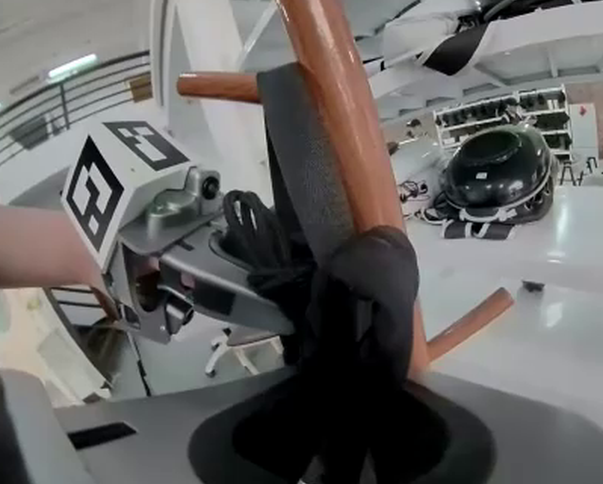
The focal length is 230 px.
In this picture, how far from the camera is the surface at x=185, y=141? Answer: Estimated at 390.4 centimetres.
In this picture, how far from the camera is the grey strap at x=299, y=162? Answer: Estimated at 11.1 centimetres.
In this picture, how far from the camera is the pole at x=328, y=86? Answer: Estimated at 10.8 centimetres.
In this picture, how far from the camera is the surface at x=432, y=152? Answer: Estimated at 75.2 centimetres.
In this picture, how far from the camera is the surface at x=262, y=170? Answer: Estimated at 123.0 centimetres.
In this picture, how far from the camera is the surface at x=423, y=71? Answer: Estimated at 33.3 centimetres.
